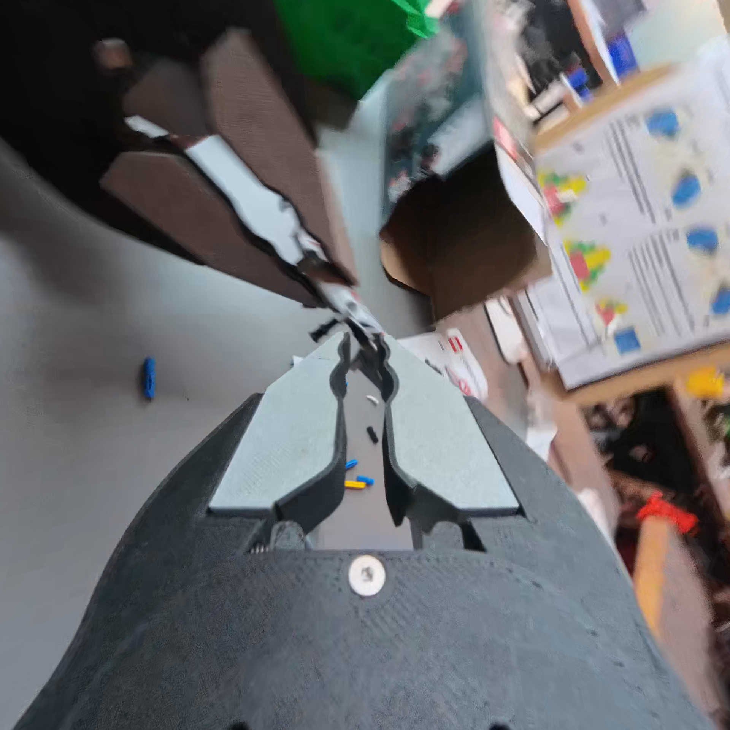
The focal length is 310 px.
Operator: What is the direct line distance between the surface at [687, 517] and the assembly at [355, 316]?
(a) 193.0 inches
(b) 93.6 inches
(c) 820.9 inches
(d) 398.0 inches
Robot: b
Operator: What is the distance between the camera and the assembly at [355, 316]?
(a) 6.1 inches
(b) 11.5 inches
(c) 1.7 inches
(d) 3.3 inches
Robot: a
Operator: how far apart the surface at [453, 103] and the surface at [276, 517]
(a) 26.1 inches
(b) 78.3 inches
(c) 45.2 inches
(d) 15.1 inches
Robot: d
